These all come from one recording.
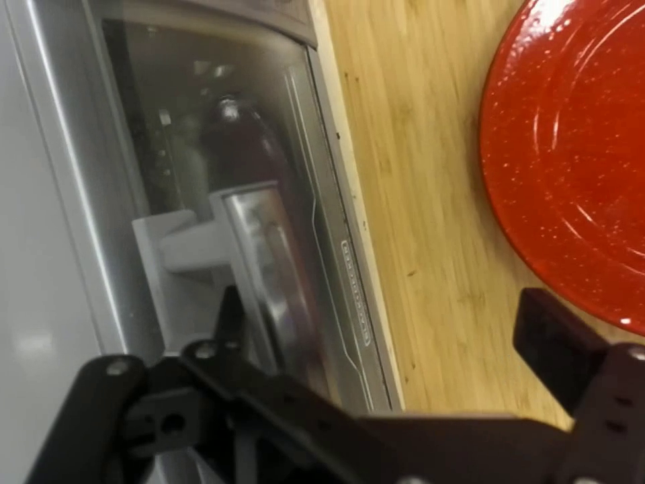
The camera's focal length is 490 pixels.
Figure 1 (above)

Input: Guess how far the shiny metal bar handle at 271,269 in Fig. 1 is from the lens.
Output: The shiny metal bar handle at 271,269 in Fig. 1 sits about 13.6 cm away.
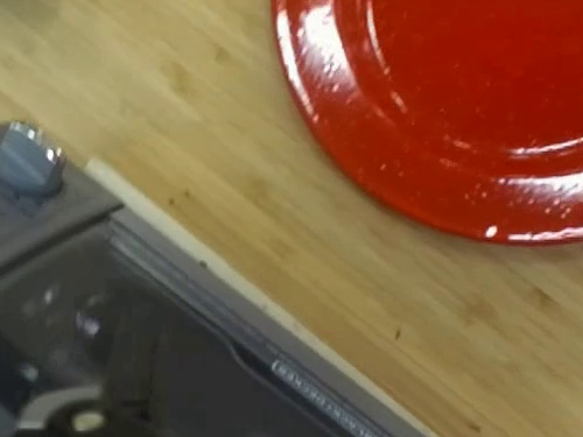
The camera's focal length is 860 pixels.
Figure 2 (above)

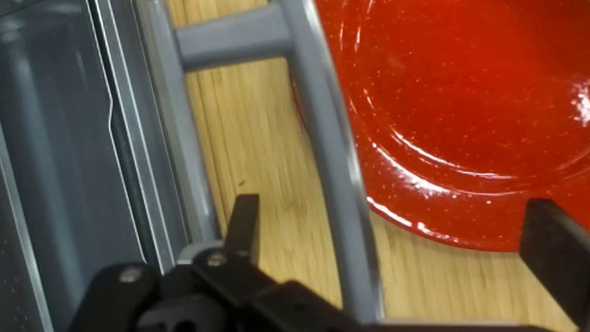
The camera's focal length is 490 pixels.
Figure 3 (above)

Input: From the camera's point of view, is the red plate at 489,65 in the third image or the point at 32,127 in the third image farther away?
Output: The point at 32,127 in the third image is the more distant one.
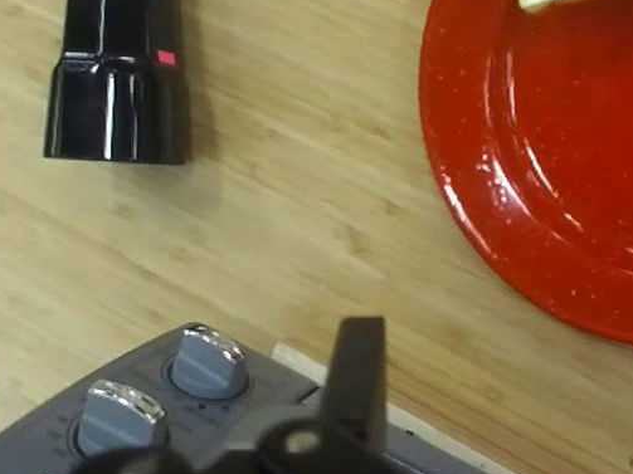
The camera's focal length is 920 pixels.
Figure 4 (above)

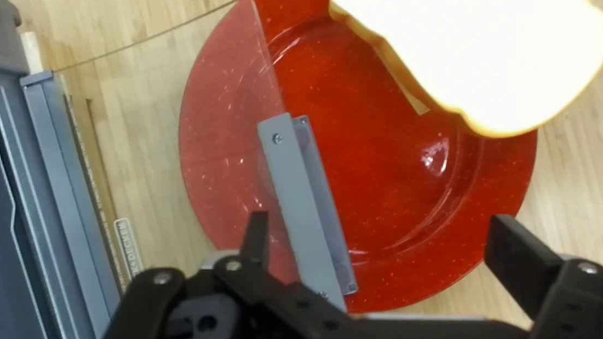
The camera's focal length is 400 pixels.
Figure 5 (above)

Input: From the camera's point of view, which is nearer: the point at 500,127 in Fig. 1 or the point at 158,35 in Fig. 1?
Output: I'd say the point at 158,35 in Fig. 1.
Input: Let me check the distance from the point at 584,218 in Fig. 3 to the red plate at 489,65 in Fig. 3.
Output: Around 10.6 cm.
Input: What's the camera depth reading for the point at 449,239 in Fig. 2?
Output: The depth is 47.6 cm.
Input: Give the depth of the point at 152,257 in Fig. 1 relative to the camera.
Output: Maybe 17.6 cm.
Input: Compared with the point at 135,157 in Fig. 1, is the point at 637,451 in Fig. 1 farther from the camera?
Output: No
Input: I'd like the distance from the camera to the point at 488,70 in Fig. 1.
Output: Roughly 31.6 cm.
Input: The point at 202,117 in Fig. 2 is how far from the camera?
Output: Close to 50.5 cm.
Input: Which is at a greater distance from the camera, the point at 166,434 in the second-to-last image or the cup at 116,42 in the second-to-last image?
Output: The cup at 116,42 in the second-to-last image, I'd say.
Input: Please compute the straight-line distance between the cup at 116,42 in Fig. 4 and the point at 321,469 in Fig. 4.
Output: My estimate is 44.5 cm.
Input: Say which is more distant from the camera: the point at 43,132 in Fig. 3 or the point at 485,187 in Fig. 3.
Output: The point at 43,132 in Fig. 3 is the more distant one.
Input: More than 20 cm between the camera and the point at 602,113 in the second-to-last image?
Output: Yes
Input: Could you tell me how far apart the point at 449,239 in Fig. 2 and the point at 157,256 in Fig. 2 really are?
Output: Around 16.1 cm.
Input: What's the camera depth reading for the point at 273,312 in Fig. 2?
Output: That's 44.1 cm.
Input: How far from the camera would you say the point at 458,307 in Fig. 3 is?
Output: 32.9 cm.
